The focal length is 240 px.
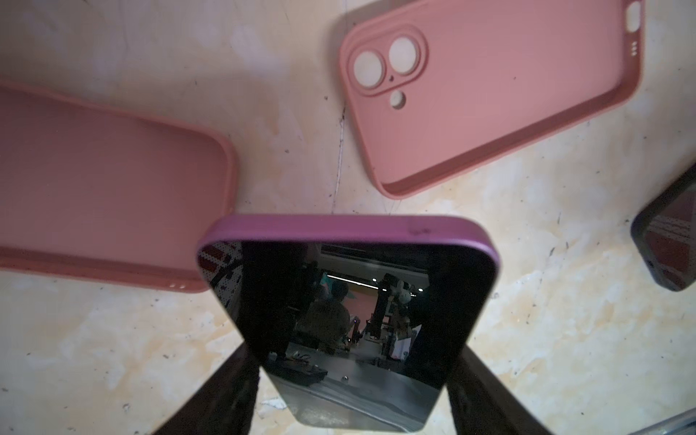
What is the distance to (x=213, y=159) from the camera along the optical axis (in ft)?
0.37

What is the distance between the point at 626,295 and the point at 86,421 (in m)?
0.36

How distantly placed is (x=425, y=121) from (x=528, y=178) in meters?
0.07

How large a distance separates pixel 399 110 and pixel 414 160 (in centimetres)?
2.4

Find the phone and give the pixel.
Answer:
[347,285]

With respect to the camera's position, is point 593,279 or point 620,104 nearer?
point 620,104

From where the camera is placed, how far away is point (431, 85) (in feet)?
0.39

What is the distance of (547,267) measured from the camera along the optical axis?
0.16 m

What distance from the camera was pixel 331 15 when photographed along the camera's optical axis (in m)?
0.11

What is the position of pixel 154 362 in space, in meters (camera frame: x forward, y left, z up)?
(0.136, 0.111, -0.077)

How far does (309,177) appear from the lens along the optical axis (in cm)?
12.3

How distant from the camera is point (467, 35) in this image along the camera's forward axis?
11.7 cm

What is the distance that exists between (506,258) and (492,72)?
101 mm

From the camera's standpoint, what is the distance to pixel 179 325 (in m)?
0.13

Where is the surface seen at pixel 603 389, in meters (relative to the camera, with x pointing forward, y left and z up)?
(0.201, -0.206, -0.135)

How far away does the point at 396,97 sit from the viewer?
120mm

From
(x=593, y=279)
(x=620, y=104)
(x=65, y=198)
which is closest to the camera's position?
(x=65, y=198)

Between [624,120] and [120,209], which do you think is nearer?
[120,209]
